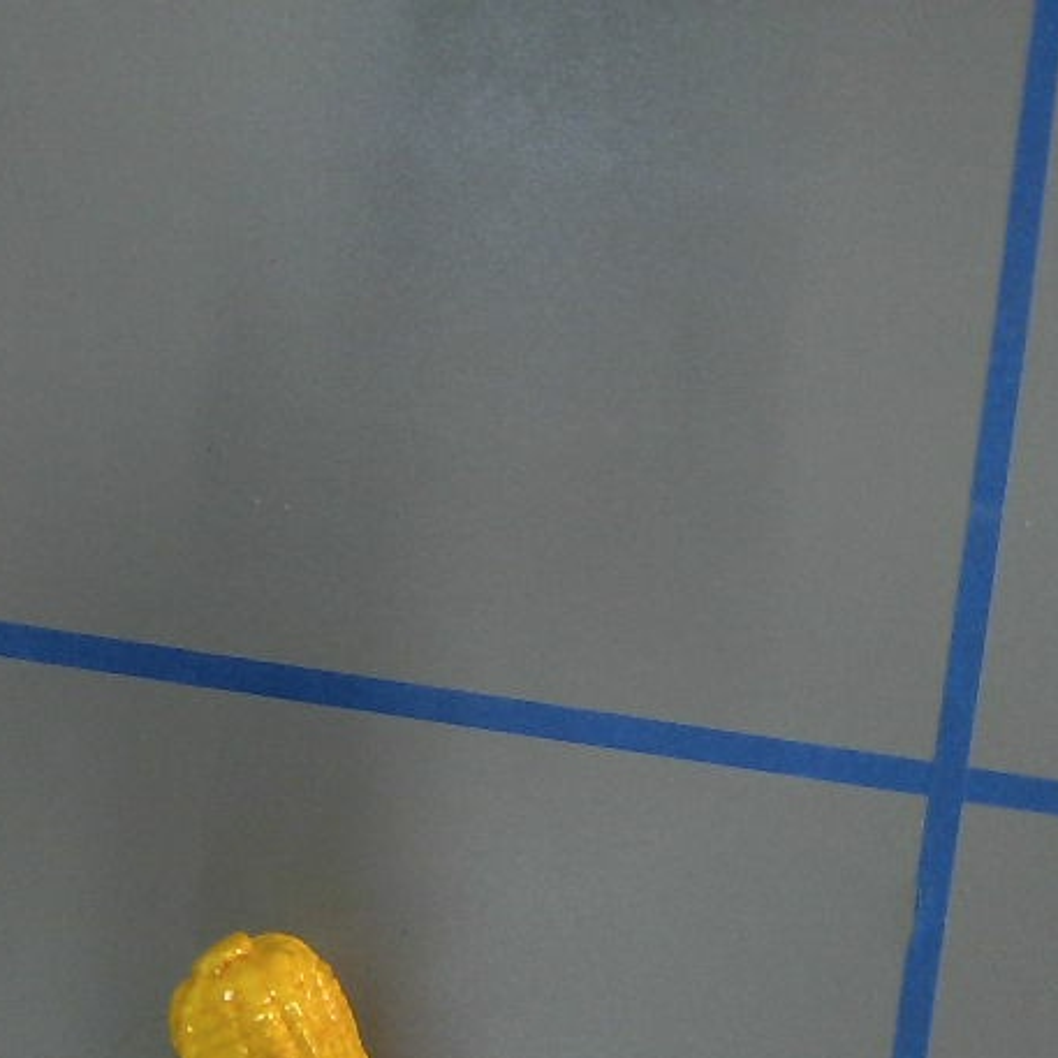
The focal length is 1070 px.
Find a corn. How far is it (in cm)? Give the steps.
Location: (262, 1031)
Opposite edges: (170, 1022), (353, 1022)
Apparent span = 353 − 170 = 183 px
Physical span ≈ 4.8 cm
Depth = focal length × physical span ÷ apparent span = 1070 × 4.8 ÷ 183 = 28.1 cm
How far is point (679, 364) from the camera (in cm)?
31.1
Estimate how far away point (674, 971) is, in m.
0.307
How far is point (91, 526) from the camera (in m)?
0.307
